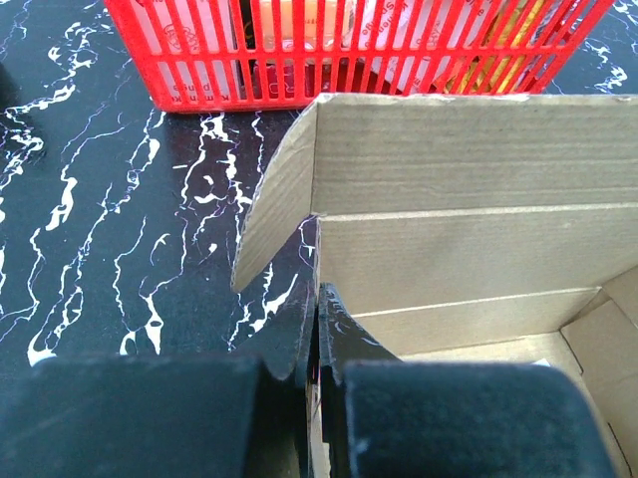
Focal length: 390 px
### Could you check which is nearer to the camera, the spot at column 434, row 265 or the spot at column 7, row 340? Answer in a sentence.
The closer one is the spot at column 434, row 265.

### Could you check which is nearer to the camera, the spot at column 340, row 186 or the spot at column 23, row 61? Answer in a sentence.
The closer one is the spot at column 340, row 186.

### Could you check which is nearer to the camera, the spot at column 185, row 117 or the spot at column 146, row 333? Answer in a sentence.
The closer one is the spot at column 146, row 333.

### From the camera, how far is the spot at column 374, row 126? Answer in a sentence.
The spot at column 374, row 126 sits about 0.099 m away.

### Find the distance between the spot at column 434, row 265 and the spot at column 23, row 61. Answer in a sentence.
It comes to 0.467 m.

